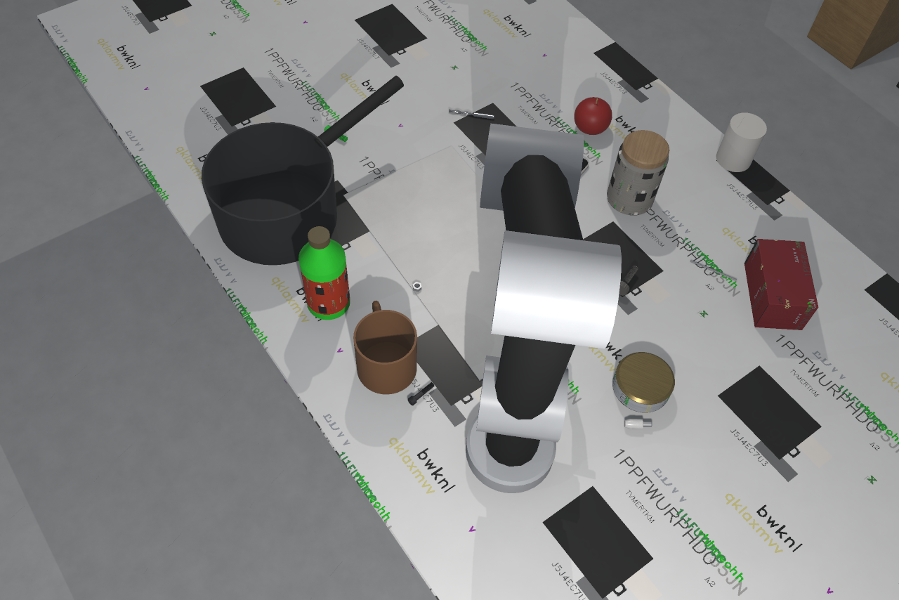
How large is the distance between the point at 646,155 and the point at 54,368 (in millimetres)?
1519

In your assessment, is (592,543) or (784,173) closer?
(592,543)

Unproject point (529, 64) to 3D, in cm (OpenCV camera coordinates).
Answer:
(15.1, -44.4, 164.7)

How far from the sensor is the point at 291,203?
4.723 ft

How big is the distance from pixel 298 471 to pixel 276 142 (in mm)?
863

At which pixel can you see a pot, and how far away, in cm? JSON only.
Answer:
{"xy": [277, 184], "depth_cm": 146.1}

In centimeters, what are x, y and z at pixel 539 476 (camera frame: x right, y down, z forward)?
(12.0, 23.6, 116.4)

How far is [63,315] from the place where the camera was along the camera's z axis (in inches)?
86.18

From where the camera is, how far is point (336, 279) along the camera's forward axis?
1.246 m

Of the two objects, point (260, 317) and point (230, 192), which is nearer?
point (260, 317)

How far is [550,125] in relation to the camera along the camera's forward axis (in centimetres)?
156.3

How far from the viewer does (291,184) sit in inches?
57.55

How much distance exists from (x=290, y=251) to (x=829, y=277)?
859mm

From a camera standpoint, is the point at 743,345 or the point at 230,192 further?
the point at 230,192

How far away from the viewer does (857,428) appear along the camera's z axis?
1.255m

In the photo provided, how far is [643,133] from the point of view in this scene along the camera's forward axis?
138.1 centimetres

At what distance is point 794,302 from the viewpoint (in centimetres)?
129.0

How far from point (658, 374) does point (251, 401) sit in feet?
3.733
